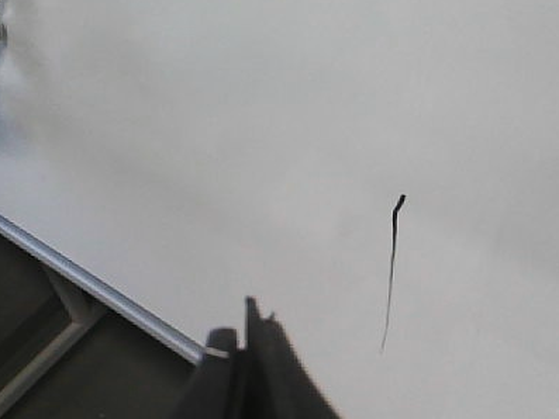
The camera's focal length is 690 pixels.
The depth of point (61, 76) is 548 mm.
The distance from the camera to point (27, 274) is 1225 mm.
Point (316, 352) lies at roughly 462 mm from the camera.
Point (410, 0) appears at a camera distance of 373 mm.
Point (454, 407) appears at a camera distance of 413 mm.
In the real scene, point (225, 180) and point (454, 407) are separated by 200 mm, point to point.
